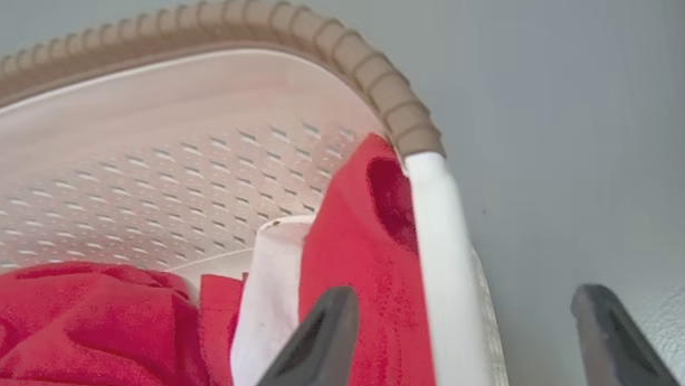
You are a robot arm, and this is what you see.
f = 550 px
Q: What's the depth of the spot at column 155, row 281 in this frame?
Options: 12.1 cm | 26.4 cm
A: 26.4 cm
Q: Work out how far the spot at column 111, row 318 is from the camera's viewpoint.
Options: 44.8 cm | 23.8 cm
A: 23.8 cm
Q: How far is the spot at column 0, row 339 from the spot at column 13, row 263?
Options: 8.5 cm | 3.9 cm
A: 3.9 cm
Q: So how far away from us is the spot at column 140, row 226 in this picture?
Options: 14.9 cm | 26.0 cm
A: 26.0 cm
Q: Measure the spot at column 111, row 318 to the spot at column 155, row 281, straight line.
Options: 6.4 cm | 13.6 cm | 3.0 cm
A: 3.0 cm
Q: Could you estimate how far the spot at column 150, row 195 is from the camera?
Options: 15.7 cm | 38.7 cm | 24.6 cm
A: 24.6 cm
